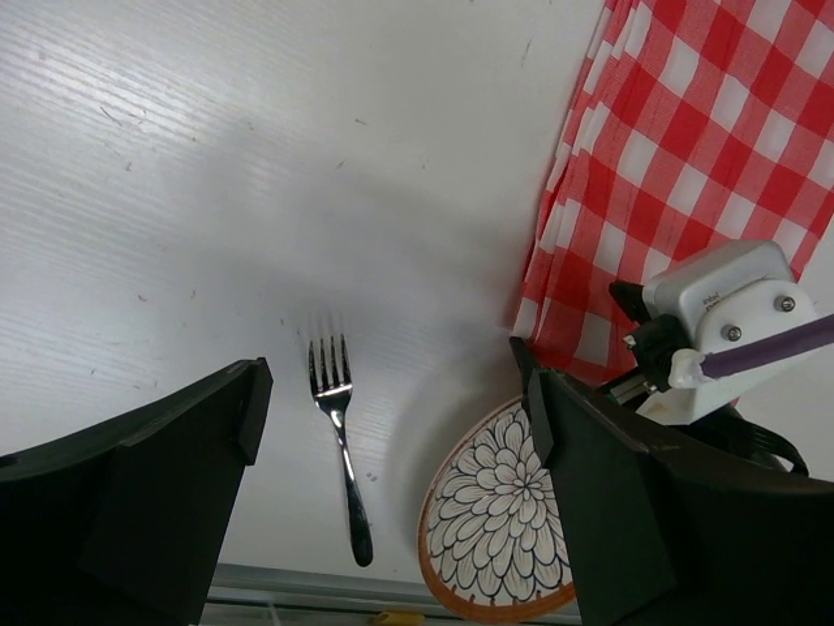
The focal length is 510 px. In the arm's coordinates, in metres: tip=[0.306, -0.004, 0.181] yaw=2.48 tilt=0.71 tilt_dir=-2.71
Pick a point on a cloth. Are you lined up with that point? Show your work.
Cloth: at (696, 144)
Where the gripper would land if lowered vertically: (304, 275)
Offset right in the image ≈ 0.279 m
Offset up in the image ≈ 0.080 m
Image right, in the arm's axes = (cos(yaw), sin(yaw)) = (cos(2.48), sin(2.48)) = (-0.789, 0.614)
Image up, in the arm's axes = (-sin(yaw), cos(yaw)) = (-0.614, -0.789)
Move = offset right * image right + offset up * image up = 0.279 * (-0.789, 0.614) + 0.080 * (-0.614, -0.789) = (-0.269, 0.108) m
New position = tip + move = (0.306, -0.004) + (-0.269, 0.108) = (0.037, 0.104) m
Distance to move = sqrt((-0.269)^2 + 0.108^2) = 0.290 m
Lined up (within 0.02 m)? 0.290 >= 0.02, so no
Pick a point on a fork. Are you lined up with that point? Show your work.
Fork: at (331, 397)
Where the gripper would land if lowered vertically: (304, 275)
Offset right in the image ≈ 0.013 m
Offset up in the image ≈ -0.081 m
Image right, in the arm's axes = (cos(yaw), sin(yaw)) = (cos(2.48), sin(2.48)) = (-0.789, 0.614)
Image up, in the arm's axes = (-sin(yaw), cos(yaw)) = (-0.614, -0.789)
Move = offset right * image right + offset up * image up = 0.013 * (-0.789, 0.614) + (-0.081) * (-0.614, -0.789) = (0.039, 0.072) m
New position = tip + move = (0.306, -0.004) + (0.039, 0.072) = (0.345, 0.068) m
Distance to move = sqrt(0.039^2 + 0.072^2) = 0.082 m
Lined up (within 0.02 m)? 0.082 >= 0.02, so no
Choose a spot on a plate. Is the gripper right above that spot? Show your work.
Plate: at (490, 537)
Where the gripper would land if lowered vertically: (304, 275)
Offset right in the image ≈ 0.134 m
Offset up in the image ≈ -0.220 m
Image right, in the arm's axes = (cos(yaw), sin(yaw)) = (cos(2.48), sin(2.48)) = (-0.789, 0.614)
Image up, in the arm's axes = (-sin(yaw), cos(yaw)) = (-0.614, -0.789)
Move = offset right * image right + offset up * image up = 0.134 * (-0.789, 0.614) + (-0.220) * (-0.614, -0.789) = (0.029, 0.256) m
New position = tip + move = (0.306, -0.004) + (0.029, 0.256) = (0.335, 0.252) m
Distance to move = sqrt(0.029^2 + 0.256^2) = 0.258 m
Lined up (within 0.02 m)? 0.258 >= 0.02, so no
